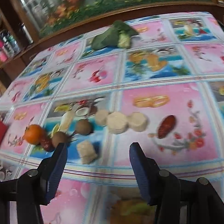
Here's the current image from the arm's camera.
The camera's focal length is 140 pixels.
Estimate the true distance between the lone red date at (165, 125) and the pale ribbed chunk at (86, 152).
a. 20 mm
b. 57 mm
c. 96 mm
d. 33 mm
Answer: c
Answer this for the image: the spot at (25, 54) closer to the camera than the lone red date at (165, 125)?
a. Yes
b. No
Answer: b
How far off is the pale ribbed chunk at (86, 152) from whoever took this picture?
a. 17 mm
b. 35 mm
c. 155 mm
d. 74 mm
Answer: c
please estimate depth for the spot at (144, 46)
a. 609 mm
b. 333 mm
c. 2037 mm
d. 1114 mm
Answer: b
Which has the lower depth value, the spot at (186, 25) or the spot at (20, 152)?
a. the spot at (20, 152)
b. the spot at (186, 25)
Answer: a
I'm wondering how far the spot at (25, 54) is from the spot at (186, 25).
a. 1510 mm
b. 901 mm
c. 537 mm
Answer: a
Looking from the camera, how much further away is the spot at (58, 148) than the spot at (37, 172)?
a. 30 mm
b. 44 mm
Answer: a
